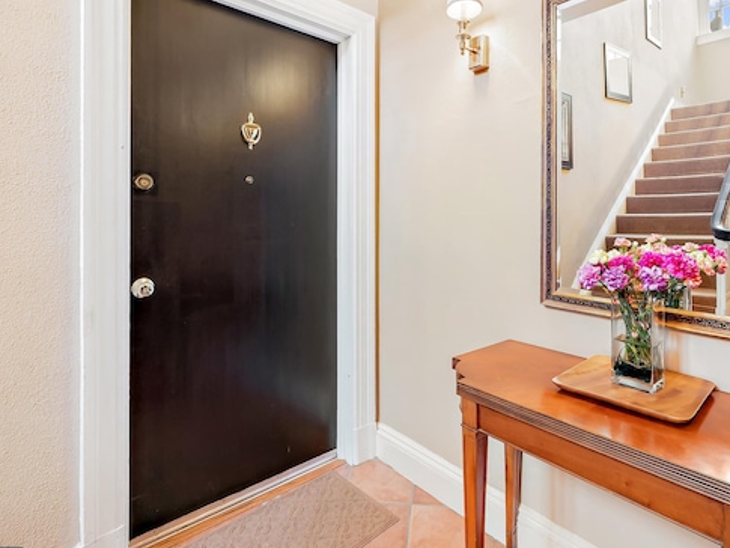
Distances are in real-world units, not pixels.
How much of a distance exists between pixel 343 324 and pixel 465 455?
1.05 meters

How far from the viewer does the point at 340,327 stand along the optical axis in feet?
7.03

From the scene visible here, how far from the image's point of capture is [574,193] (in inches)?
51.6

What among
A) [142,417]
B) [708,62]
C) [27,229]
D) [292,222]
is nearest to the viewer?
[708,62]

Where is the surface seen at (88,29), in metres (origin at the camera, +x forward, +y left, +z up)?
(1.37, 0.85, 0.76)

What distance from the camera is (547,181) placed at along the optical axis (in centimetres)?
136

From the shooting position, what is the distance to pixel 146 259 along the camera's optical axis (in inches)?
64.1

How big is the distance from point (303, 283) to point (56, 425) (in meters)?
1.00

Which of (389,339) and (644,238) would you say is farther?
(389,339)

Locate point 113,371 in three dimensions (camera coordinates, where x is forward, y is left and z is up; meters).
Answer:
(1.50, 0.82, -0.32)

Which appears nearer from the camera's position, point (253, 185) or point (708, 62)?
point (708, 62)

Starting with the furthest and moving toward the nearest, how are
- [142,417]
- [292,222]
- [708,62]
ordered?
1. [292,222]
2. [142,417]
3. [708,62]

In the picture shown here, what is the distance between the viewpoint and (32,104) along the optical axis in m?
1.34

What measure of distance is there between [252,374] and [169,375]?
0.33 m

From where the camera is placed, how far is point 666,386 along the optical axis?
1016 millimetres

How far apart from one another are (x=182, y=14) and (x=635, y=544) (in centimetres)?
234

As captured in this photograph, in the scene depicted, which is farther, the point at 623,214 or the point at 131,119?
the point at 131,119

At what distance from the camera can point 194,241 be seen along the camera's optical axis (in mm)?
1726

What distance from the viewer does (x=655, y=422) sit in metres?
0.88

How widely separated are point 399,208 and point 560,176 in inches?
31.7

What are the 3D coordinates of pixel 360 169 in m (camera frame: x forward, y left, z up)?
(2.03, 0.01, 0.50)

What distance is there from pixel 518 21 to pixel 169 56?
128 cm

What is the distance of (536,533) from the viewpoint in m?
1.45
